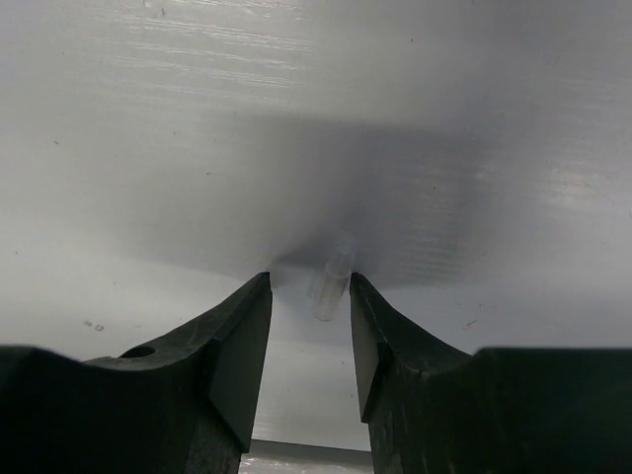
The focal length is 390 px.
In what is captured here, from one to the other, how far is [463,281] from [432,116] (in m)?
0.065

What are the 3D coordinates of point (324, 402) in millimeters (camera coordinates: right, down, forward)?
(0, 85, 194)

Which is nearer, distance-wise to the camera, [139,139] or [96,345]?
[139,139]

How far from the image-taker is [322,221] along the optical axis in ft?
0.442

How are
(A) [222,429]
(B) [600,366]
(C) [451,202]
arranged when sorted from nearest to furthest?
(B) [600,366] → (A) [222,429] → (C) [451,202]

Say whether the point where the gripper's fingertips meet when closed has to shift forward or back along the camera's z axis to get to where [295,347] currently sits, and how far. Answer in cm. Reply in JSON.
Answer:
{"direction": "forward", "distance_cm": 2.3}

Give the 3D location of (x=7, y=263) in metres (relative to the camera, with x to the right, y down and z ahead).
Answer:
(-0.129, 0.012, 0.155)

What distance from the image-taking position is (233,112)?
0.379 ft

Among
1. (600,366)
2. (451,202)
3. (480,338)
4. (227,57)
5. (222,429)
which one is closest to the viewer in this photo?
(600,366)

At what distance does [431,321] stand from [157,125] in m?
0.124

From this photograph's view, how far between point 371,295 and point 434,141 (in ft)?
0.165

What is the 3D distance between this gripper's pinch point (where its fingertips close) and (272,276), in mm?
15

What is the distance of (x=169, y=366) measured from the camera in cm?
6.2

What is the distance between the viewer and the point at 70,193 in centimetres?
13.5

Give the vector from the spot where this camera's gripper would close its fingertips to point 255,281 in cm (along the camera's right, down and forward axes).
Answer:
(-1.8, -0.3, -1.5)

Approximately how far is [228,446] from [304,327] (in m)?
0.077

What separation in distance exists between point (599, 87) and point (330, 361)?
142 millimetres

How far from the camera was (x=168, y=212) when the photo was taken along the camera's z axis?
13.7 centimetres

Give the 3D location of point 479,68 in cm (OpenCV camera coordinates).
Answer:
(4.2, -4.5, 10.4)

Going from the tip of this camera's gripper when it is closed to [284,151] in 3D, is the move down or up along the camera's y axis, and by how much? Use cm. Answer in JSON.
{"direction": "up", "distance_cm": 4.5}

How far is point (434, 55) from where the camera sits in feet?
0.339

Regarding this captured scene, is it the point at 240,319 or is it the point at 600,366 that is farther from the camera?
the point at 240,319

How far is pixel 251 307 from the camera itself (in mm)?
112

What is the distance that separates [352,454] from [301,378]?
0.074 meters

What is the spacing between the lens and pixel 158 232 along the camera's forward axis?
0.142 metres

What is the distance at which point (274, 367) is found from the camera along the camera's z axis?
18.1 centimetres

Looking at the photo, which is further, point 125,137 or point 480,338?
point 480,338
